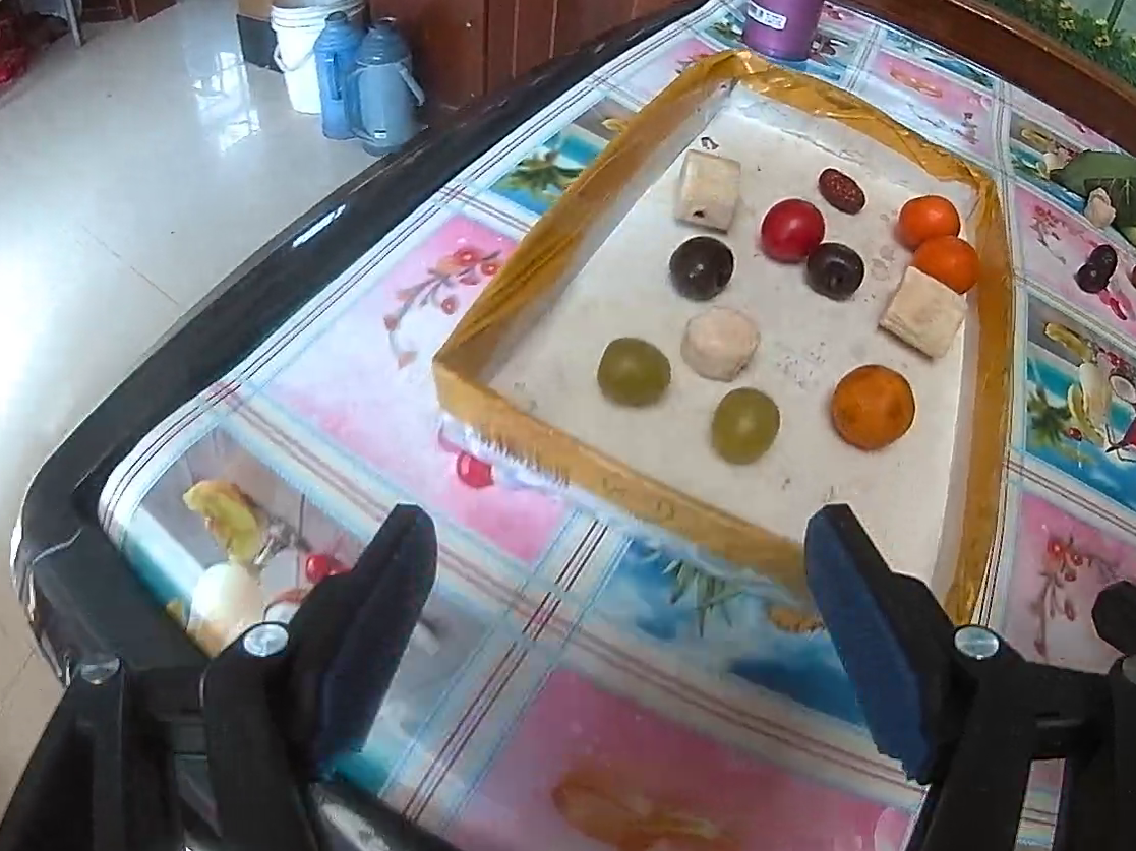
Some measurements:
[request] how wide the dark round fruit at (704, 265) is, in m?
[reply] 0.029
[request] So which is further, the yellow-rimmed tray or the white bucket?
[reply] white bucket
